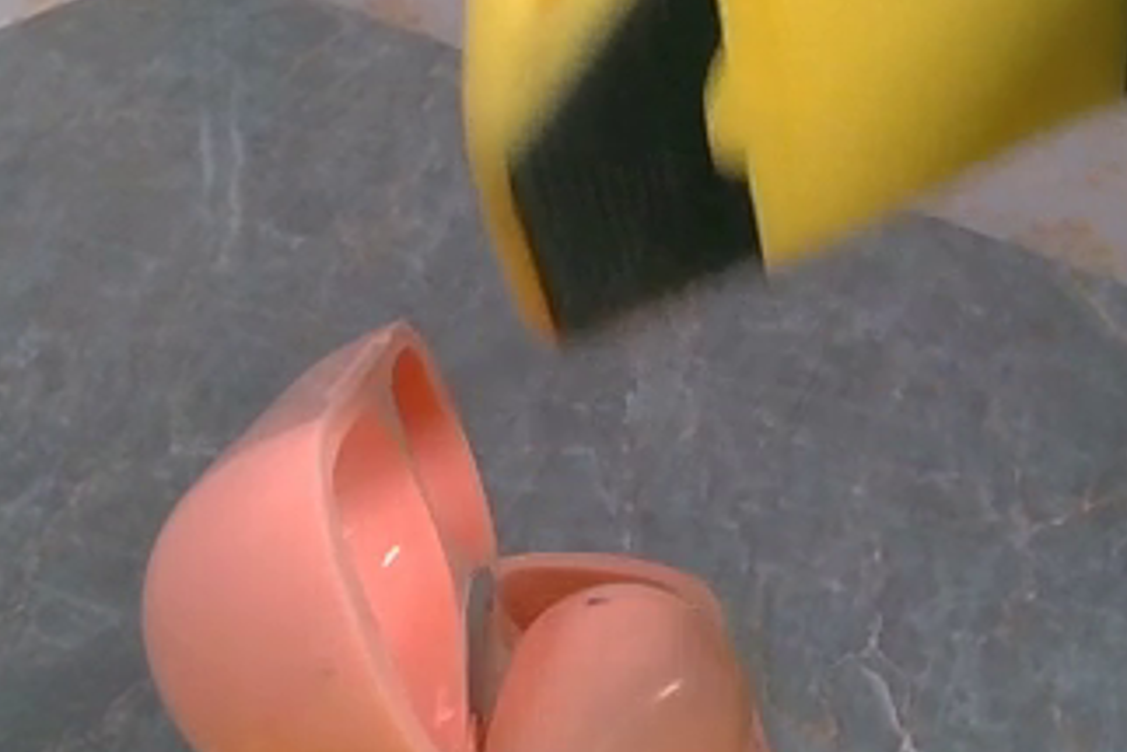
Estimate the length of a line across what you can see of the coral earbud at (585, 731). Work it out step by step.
Physical size ≈ 1.5 cm
Edges: (488, 731), (747, 731)
Size in pixels = 747 - 488 = 259 px
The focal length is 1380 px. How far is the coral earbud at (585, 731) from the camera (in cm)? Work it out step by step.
Depth = focal length × physical size / size in pixels = 1380 × 1.5 / 259 = 8.0 cm
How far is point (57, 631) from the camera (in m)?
0.411
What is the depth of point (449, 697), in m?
0.078
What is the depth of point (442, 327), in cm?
56.0
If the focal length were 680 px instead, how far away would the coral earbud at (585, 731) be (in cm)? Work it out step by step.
Depth = focal length × physical size / size in pixels = 680 × 1.5 / 259 = 3.9 cm
